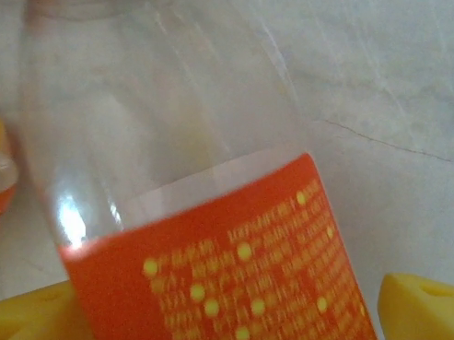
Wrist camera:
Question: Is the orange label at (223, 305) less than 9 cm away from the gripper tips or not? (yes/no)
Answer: yes

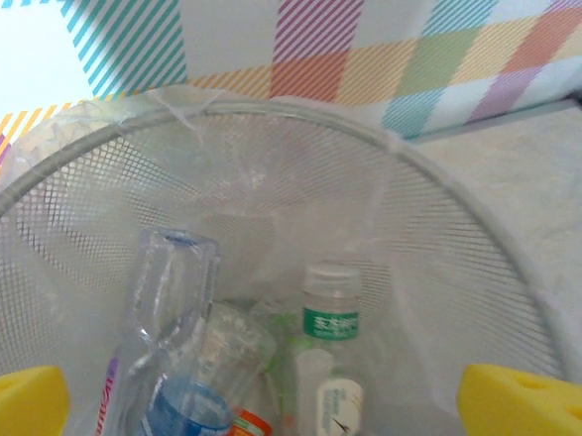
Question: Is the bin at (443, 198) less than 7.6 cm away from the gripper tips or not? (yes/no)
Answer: no

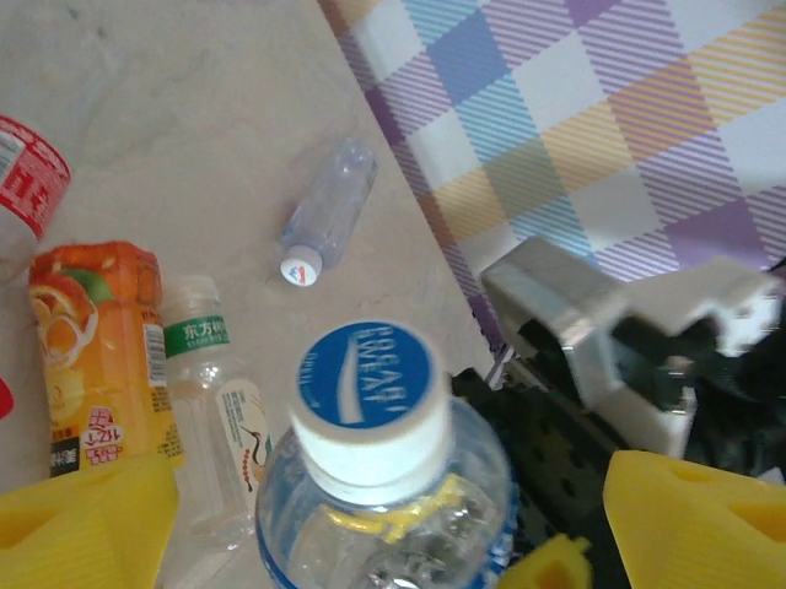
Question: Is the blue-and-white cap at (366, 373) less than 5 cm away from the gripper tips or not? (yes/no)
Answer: yes

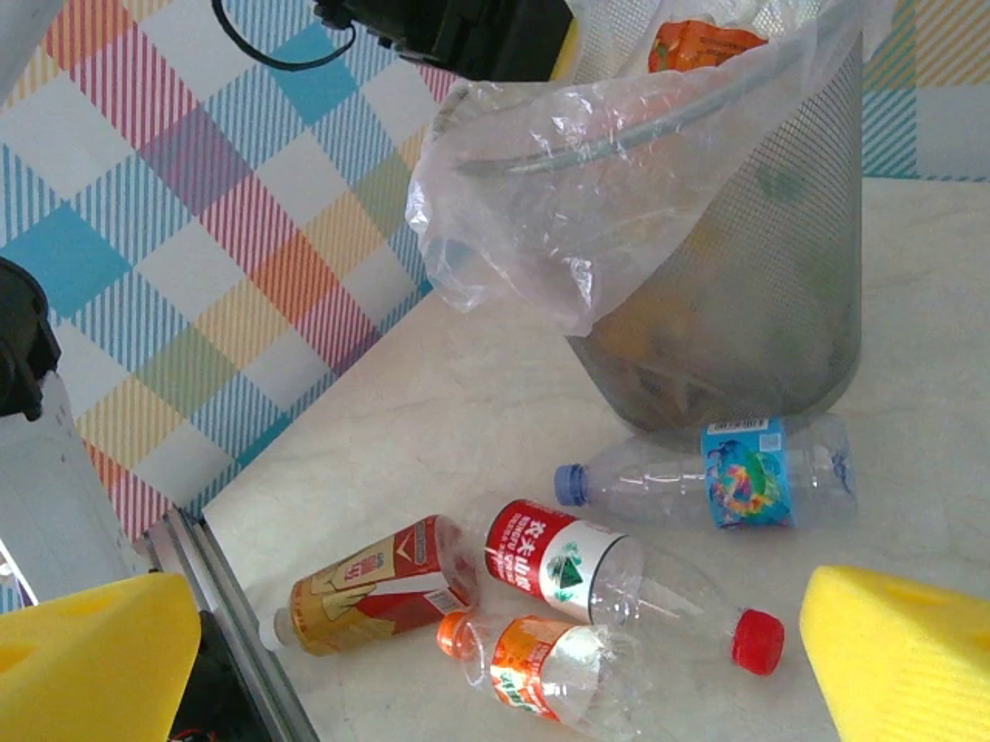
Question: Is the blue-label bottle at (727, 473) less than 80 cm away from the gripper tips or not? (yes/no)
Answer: yes

